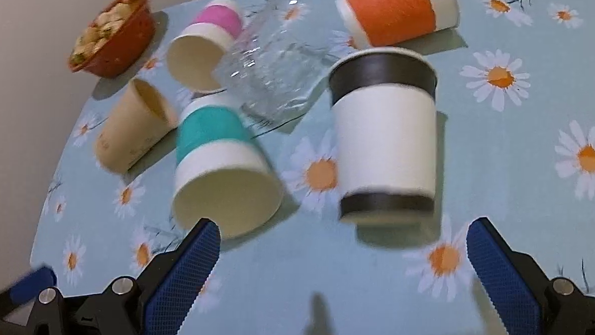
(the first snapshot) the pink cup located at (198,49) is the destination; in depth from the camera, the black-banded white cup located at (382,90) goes farther
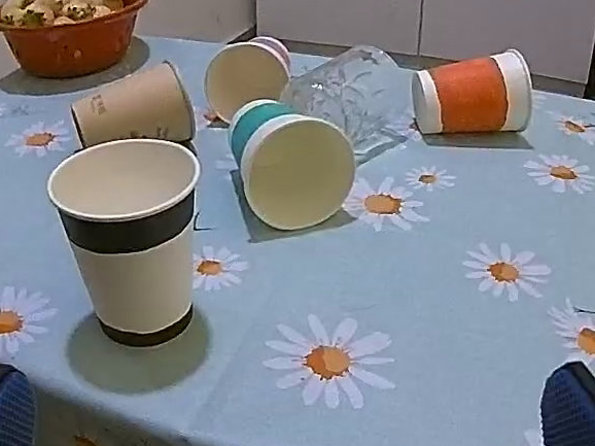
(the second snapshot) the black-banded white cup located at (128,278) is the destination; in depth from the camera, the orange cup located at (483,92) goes closer
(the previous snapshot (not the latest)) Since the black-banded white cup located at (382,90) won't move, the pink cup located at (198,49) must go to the right in the image to meet it.
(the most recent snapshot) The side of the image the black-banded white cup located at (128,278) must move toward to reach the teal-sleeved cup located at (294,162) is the right.
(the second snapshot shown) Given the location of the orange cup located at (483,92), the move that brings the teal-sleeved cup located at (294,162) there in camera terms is 6.2 inches to the right, 2.6 inches up and 4.0 inches forward.
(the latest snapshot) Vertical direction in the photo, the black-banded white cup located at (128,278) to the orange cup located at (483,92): up.
